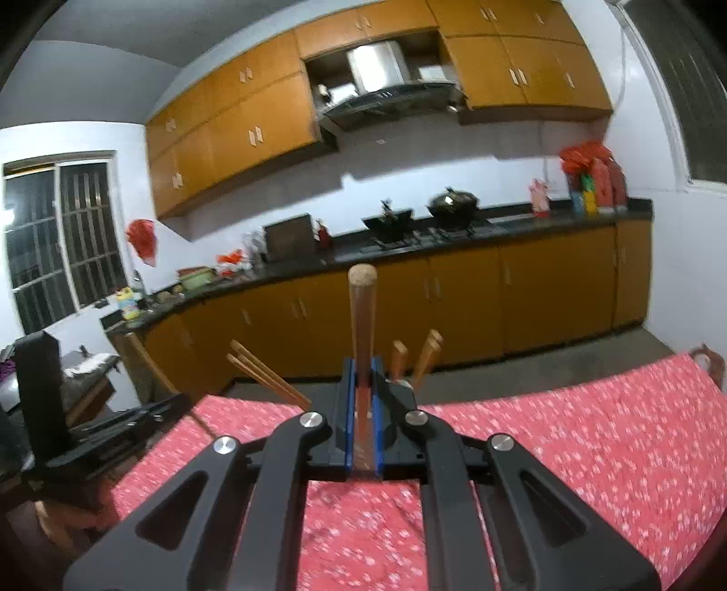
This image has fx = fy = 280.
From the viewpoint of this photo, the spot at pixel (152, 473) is 0.367 m away.
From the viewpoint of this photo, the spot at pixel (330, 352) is 1.674 m away.
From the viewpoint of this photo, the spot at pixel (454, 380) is 1.477 m away.
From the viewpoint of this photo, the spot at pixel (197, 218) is 2.231 m away.
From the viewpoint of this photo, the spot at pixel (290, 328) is 1.673 m away.
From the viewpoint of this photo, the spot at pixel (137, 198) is 1.697 m away.
